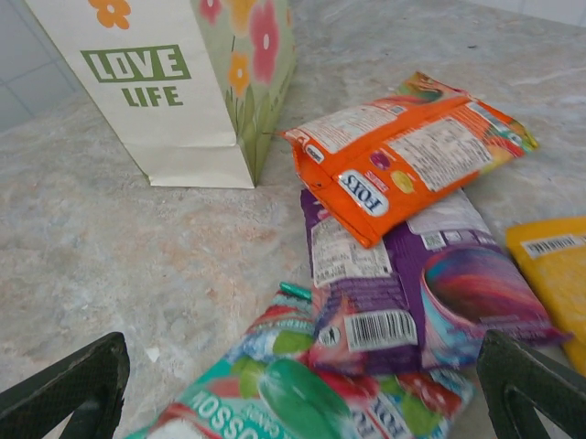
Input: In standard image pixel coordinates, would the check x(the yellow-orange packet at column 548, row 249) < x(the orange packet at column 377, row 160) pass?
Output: no
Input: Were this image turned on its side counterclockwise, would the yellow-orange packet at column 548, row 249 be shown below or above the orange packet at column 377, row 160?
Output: above
